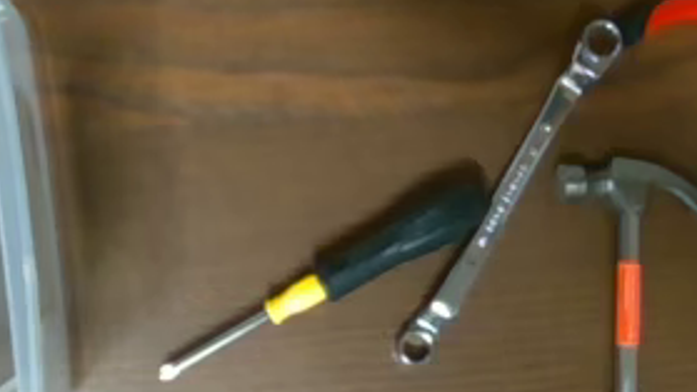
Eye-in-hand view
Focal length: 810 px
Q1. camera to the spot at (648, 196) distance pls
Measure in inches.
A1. 13.9 inches

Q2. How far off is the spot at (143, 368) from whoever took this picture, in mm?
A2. 322 millimeters

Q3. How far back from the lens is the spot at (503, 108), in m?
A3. 0.348 meters

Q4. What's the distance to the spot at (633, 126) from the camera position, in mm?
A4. 355 millimeters

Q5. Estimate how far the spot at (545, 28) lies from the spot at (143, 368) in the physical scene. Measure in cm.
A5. 22.1 centimeters

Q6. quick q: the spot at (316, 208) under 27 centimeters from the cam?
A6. no

